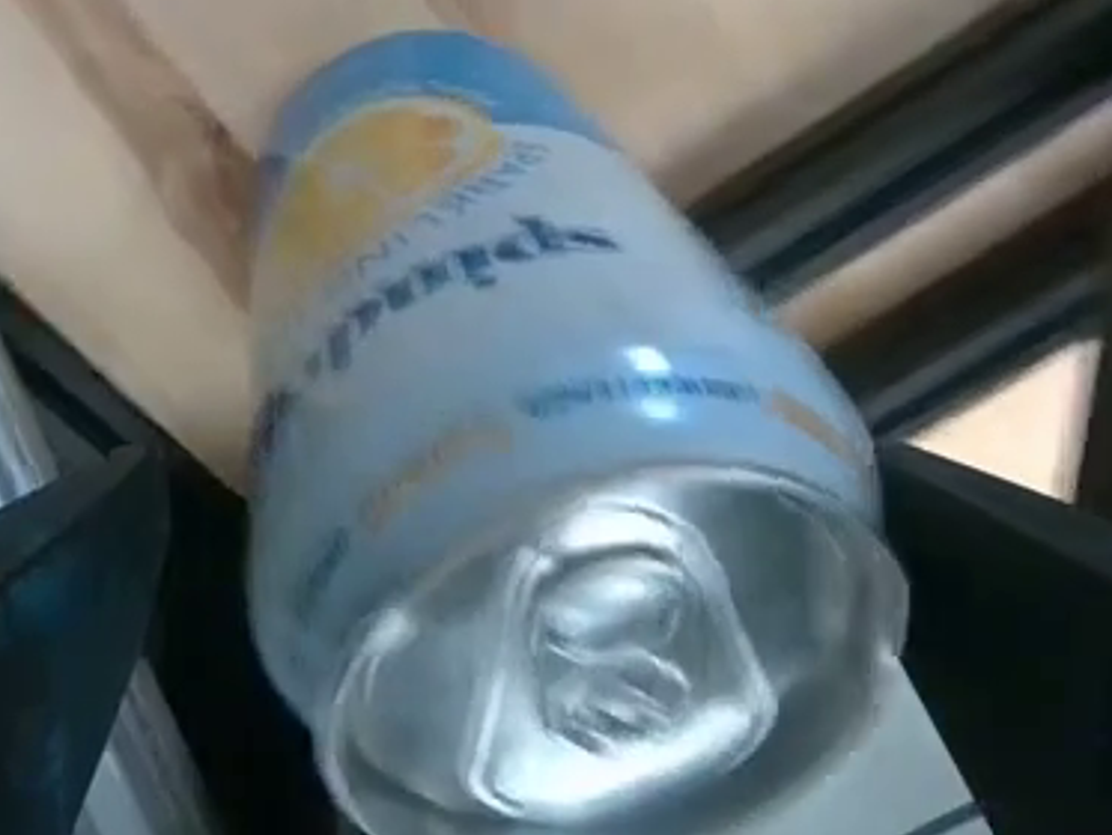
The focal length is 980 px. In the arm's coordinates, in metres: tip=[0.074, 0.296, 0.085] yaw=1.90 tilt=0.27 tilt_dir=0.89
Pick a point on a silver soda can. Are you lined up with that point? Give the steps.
Silver soda can: pixel (579, 588)
Going straight down, the gripper lands at: (535, 498)
Error right in the picture ≈ 0.000 m
Error up in the picture ≈ 0.003 m
Picture right, in the arm's axes = (cos(yaw), sin(yaw)) = (cos(1.90), sin(1.90)) = (-0.323, 0.946)
Picture up, in the arm's axes = (-sin(yaw), cos(yaw)) = (-0.946, -0.323)
Move = error right × picture right + error up × picture up = 0.000 × (-0.323, 0.946) + 0.003 × (-0.946, -0.323) = (-0.003, -0.001) m
Target = tip + move = (0.074, 0.296) + (-0.003, -0.001) = (0.071, 0.295) m
Length of the move = √((-0.003)² + (-0.001)²) = 0.003 m
Lined up (within 0.02 m)? 0.003 < 0.02, so yes
